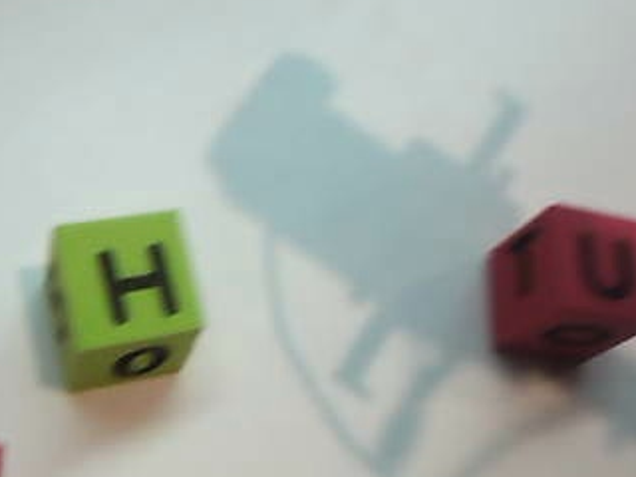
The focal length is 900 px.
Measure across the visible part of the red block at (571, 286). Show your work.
True span: about 7.7 cm
Endpoints: (566, 204), (577, 361)
Span in pixels = sqrt((577 - 566)^2 + (361 - 204)^2) = 157 px
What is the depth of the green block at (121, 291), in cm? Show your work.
True span: about 6.7 cm
Endpoints: (108, 219), (138, 379)
Span in pixels = sqrt((138 - 108)^2 + (379 - 219)^2) = 163 px
Distance = focal length * true span / span in pixels = 900 * 6.7 / 163 = 37.0 cm
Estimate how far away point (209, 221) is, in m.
0.418
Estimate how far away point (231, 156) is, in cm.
43.3
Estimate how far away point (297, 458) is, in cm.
38.6
